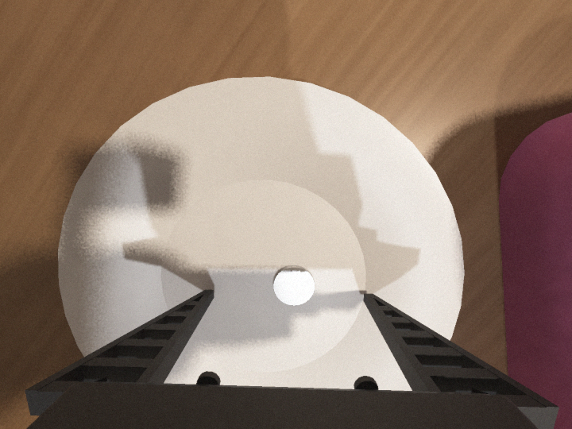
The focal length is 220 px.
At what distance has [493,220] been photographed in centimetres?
11.0

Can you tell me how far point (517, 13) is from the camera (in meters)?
0.096

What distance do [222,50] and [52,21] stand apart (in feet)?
0.242

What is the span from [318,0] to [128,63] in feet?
0.287

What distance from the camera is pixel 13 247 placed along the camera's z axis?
114mm

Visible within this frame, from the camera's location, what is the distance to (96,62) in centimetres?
9.9

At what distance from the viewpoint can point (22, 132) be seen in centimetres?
10.5

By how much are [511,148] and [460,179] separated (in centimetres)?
2.6

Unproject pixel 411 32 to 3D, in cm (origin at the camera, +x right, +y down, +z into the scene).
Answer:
(5.5, -7.9, 9.7)

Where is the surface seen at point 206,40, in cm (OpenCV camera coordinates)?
(-3.5, -7.6, 9.8)

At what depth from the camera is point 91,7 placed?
0.096 metres

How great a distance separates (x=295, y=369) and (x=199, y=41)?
166 millimetres

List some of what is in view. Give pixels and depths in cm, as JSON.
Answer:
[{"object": "plate", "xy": [256, 215], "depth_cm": 10.6}, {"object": "coin", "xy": [294, 285], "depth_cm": 11.0}]

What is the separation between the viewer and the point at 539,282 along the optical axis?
0.320 feet

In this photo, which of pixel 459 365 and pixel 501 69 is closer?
pixel 459 365

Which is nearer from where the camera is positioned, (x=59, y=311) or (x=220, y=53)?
(x=220, y=53)

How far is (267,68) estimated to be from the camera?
10.0 centimetres

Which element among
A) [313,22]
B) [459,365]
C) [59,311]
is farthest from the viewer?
[59,311]
